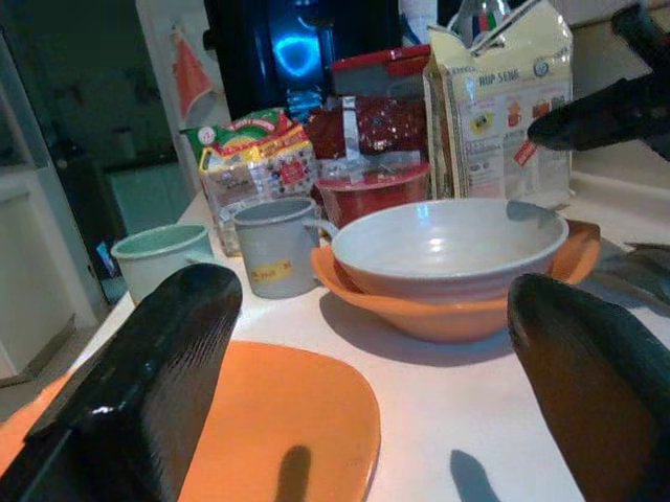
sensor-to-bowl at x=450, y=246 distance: 360 millimetres.
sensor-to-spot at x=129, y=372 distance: 60 millimetres.
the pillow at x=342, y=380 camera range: Not in frame.
